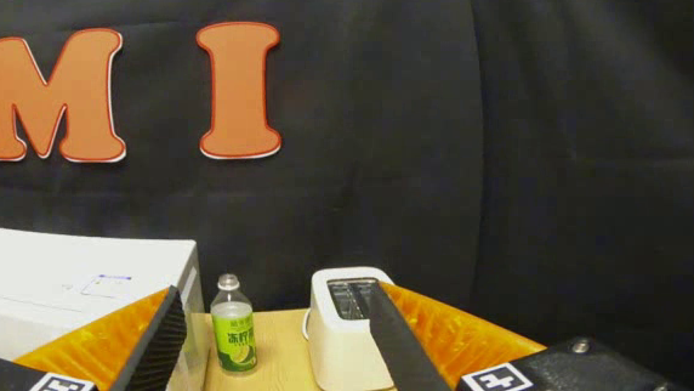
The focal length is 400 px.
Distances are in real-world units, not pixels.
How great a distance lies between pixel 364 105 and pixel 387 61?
11.9cm

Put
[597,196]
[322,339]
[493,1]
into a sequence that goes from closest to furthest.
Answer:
[322,339], [597,196], [493,1]

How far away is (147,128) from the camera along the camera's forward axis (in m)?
0.672

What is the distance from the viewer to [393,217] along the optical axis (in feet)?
2.773

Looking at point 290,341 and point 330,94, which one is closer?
point 290,341

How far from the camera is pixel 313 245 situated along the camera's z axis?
2.668 feet

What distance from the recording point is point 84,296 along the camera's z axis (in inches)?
13.18

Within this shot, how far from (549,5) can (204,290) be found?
0.988 m

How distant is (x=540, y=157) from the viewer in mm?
734

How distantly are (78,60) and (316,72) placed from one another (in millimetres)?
501

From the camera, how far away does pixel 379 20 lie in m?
0.743

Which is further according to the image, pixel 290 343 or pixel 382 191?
pixel 382 191

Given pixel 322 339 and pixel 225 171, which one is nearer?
pixel 322 339

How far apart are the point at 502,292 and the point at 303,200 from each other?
0.524 m

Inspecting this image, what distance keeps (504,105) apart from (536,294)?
1.559 feet

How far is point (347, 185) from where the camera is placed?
31.57 inches

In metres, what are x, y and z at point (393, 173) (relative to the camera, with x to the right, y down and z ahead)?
(0.100, -0.051, 0.822)

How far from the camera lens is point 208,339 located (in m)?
0.590

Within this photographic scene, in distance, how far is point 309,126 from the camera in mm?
755

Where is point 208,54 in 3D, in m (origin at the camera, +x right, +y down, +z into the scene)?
(-0.267, -0.309, 0.670)

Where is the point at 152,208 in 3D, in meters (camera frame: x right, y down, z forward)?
(-0.386, 0.042, 0.711)

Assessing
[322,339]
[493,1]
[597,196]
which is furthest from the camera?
[493,1]

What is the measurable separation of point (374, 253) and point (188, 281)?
45.9 centimetres
